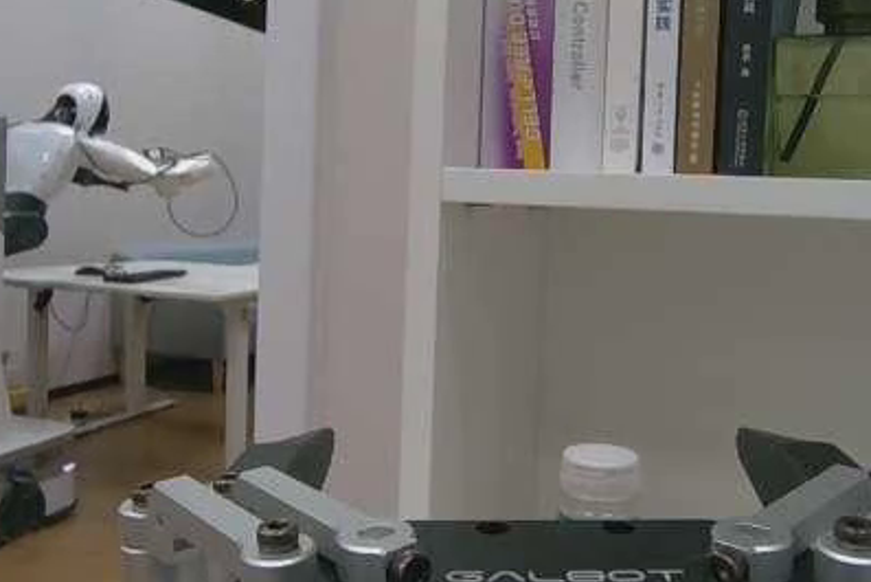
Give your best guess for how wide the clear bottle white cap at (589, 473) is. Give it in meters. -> 0.039 m
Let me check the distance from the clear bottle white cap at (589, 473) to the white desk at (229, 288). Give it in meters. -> 2.860 m
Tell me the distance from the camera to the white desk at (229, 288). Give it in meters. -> 3.104 m
